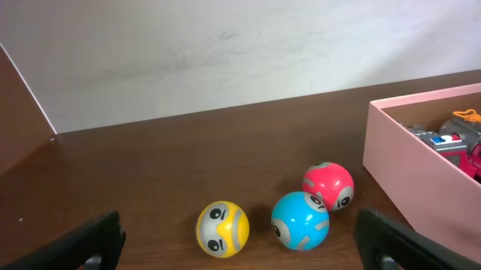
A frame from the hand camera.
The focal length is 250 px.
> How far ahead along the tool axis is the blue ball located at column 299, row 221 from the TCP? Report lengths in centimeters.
about 10.2 centimeters
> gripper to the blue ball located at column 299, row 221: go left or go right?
right
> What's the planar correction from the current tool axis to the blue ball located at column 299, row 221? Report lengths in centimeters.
5.6 centimeters to the right / 10.4 centimeters down
